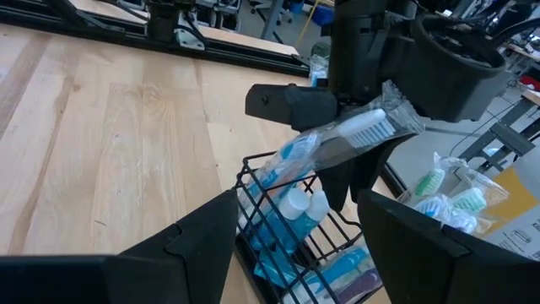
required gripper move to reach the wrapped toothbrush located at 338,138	right: 0.031 m, then up: 0.005 m, then forward: 0.065 m
